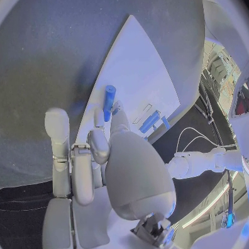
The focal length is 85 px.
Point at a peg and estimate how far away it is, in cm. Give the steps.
Location: (109, 103)
Edges: (107, 121), (111, 84)
Size in the image = √((111 − 107)² + (121 − 84)²) = 37 px
Physical size ≈ 5.0 cm
Distance = focal length × physical size ÷ size in the image = 85 × 5.0 ÷ 37 = 11.5 cm
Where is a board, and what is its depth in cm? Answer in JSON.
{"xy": [138, 60], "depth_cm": 9.3}
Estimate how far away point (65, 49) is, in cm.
5.4
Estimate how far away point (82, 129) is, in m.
0.15
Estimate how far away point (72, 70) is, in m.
0.07
